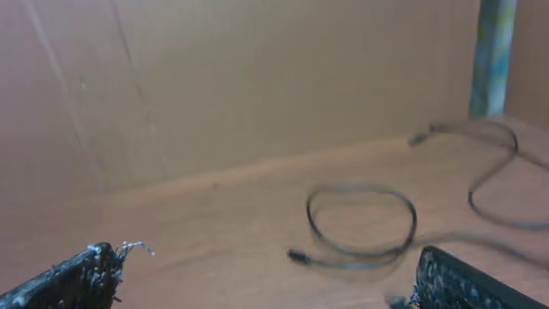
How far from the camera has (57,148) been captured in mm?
599

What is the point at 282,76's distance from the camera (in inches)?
23.10

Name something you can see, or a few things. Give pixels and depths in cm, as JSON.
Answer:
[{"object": "brown cardboard wall", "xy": [255, 67], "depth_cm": 57.6}]

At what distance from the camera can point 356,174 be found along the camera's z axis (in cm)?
52.5

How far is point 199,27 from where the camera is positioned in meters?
0.541

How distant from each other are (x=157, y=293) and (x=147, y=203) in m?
0.240

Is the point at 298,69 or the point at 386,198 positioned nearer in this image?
the point at 386,198

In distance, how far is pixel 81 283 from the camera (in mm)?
74

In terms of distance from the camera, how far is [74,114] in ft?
1.894

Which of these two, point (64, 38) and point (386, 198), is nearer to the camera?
point (386, 198)

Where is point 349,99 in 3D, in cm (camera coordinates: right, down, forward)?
(15.4, -11.3, 61.6)

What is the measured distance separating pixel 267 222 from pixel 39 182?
51.5 cm

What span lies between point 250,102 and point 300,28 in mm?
169

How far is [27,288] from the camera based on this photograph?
0.210 feet

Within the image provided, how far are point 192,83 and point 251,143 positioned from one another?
0.549 ft

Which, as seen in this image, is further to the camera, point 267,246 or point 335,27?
point 335,27

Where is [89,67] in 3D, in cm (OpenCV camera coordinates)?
(-34.3, -16.1, 54.9)

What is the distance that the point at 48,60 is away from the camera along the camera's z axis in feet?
1.766
